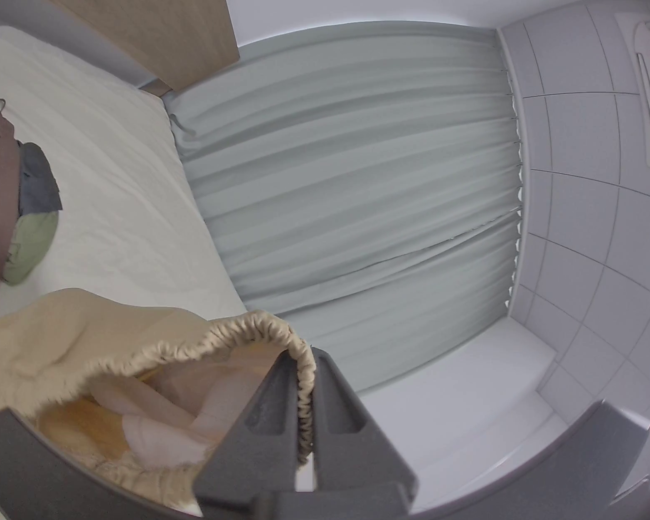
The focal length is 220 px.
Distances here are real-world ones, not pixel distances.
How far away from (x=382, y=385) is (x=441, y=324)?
32.40 inches

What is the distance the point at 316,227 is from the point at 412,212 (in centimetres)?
65.0

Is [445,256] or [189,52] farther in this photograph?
[445,256]

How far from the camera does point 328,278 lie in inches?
56.50

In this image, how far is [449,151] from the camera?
4.096ft

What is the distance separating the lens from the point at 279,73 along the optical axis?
84.1 centimetres

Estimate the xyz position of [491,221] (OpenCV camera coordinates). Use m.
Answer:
(1.432, -0.290, 1.584)

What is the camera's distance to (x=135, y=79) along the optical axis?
1.737 feet

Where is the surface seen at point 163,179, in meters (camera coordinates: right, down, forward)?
(-0.668, -0.327, 0.706)

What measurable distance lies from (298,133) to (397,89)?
0.67m

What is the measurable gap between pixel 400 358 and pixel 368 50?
2.33 meters

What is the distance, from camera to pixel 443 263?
1579mm

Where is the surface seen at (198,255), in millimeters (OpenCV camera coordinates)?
(-590, -12, 909)

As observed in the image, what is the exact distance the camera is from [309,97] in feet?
3.10

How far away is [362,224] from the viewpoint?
52.33 inches

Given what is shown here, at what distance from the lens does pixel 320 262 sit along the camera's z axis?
137.7 centimetres

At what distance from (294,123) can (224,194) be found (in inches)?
21.41

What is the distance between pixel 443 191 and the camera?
1361 mm

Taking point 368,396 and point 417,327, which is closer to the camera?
point 417,327

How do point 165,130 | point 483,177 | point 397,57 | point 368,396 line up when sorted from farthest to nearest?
point 368,396, point 483,177, point 397,57, point 165,130

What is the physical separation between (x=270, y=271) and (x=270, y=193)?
496 millimetres

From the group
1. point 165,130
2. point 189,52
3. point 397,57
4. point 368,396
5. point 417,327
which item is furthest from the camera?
point 368,396

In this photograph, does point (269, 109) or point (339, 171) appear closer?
point (269, 109)
